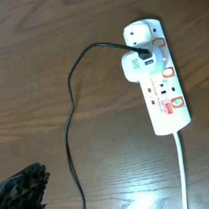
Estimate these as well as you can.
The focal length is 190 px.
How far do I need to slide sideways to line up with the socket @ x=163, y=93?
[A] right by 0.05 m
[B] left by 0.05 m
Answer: A
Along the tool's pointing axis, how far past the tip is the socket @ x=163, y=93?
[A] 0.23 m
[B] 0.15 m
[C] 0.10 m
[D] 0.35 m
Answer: A
